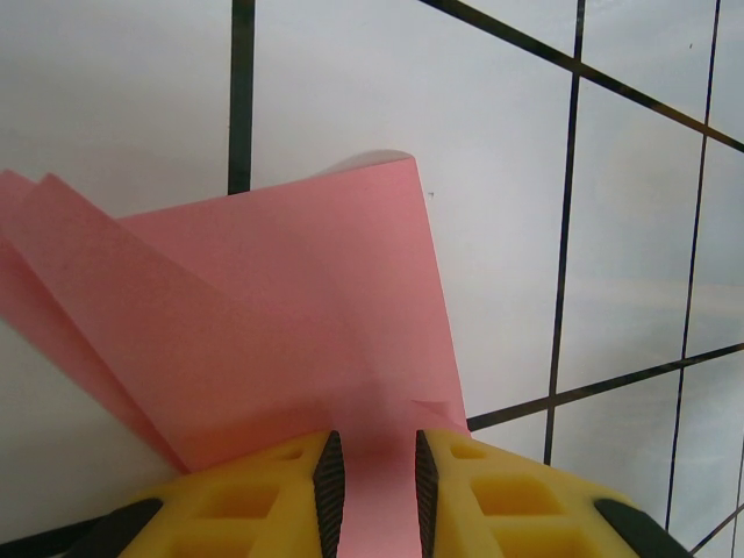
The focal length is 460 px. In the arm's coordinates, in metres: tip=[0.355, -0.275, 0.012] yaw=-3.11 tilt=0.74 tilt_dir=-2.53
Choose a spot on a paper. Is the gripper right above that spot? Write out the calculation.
Paper: at (236, 324)
Where the gripper would land: (360, 439)
Offset right in the picture ≈ -0.027 m
Offset up in the picture ≈ 0.027 m
Picture right, in the arm's axes = (cos(yaw), sin(yaw)) = (cos(-3.11), sin(-3.11)) = (-1.000, -0.032)
Picture up, in the arm's axes = (-sin(yaw), cos(yaw)) = (0.032, -1.000)
Move = offset right × picture right + offset up × picture up = -0.027 × (-1.000, -0.032) + 0.027 × (0.032, -1.000) = (0.028, -0.026) m
Target = tip + move = (0.355, -0.275) + (0.028, -0.026) = (0.383, -0.301) m
Distance to move = √(0.028² + (-0.026)²) = 0.038 m
Lined up (within 0.02 m)? 0.038 ≥ 0.02, so no
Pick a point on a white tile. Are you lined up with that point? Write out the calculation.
White tile: at (636, 165)
Where the gripper would land: (360, 439)
Offset right in the picture ≈ 0.116 m
Offset up in the picture ≈ 0.069 m
Picture right, in the arm's axes = (cos(yaw), sin(yaw)) = (cos(-3.11), sin(-3.11)) = (-1.000, -0.032)
Picture up, in the arm's axes = (-sin(yaw), cos(yaw)) = (0.032, -1.000)
Move = offset right × picture right + offset up × picture up = 0.116 × (-1.000, -0.032) + 0.069 × (0.032, -1.000) = (-0.114, -0.073) m
Target = tip + move = (0.355, -0.275) + (-0.114, -0.073) = (0.241, -0.348) m
Distance to move = √((-0.114)² + (-0.073)²) = 0.135 m
Lined up (within 0.02 m)? 0.135 ≥ 0.02, so no
